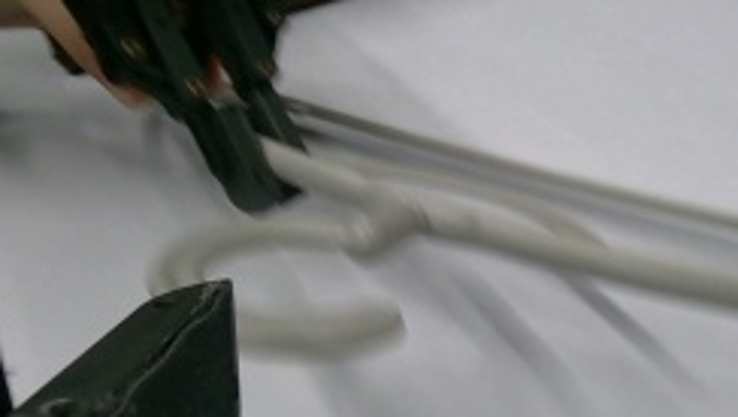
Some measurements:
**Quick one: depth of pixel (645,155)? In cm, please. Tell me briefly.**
Somewhere near 29.8 cm.

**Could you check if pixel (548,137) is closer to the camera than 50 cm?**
yes

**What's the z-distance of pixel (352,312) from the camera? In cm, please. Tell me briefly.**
Roughly 24.6 cm.

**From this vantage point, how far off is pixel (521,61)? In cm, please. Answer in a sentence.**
It's roughly 37.6 cm from the lens.

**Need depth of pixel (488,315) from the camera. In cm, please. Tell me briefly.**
Approximately 23.6 cm.

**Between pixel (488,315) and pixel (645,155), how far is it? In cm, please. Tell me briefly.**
Just about 12.3 cm.

